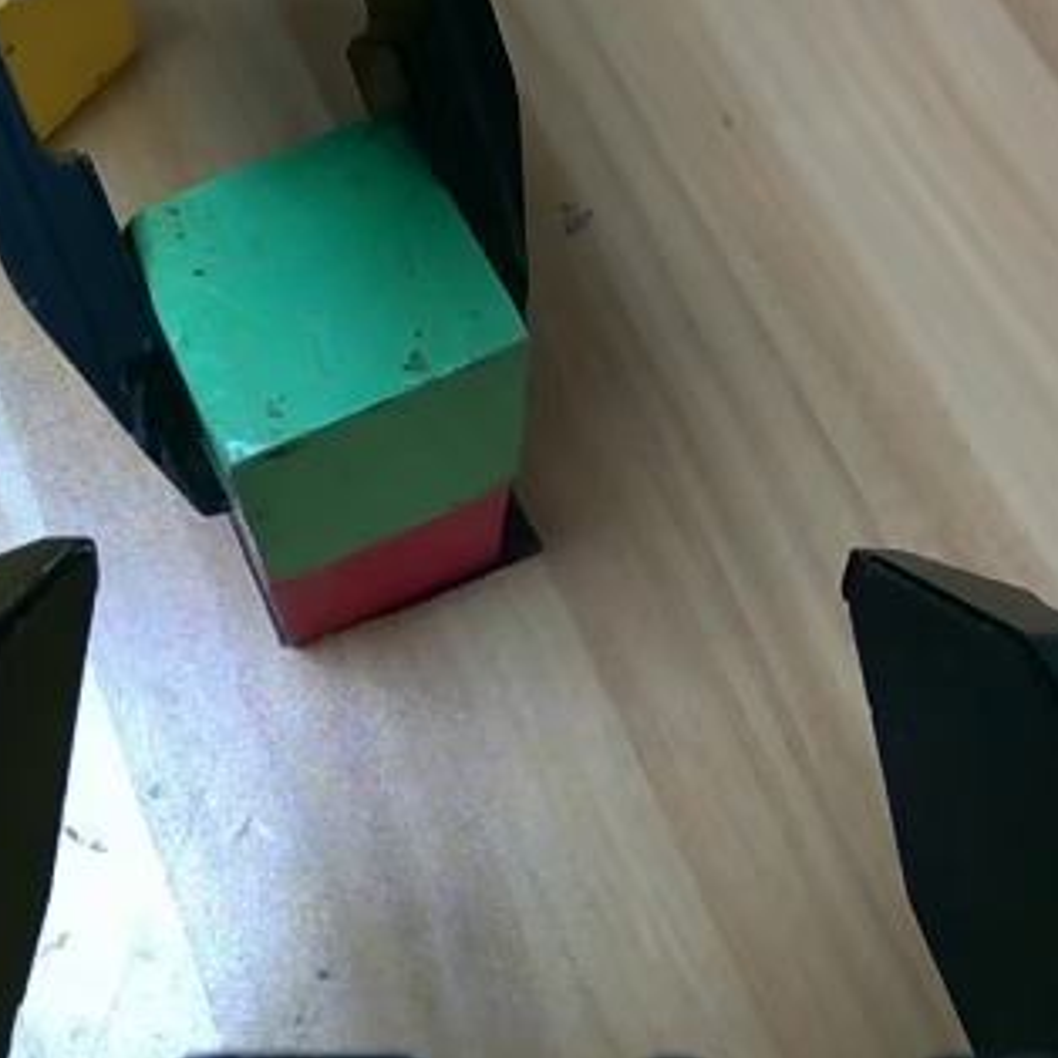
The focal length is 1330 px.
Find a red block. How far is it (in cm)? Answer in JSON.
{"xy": [399, 574], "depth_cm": 22.6}
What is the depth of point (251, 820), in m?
0.229
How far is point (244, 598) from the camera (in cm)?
24.4
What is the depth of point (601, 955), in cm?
21.6
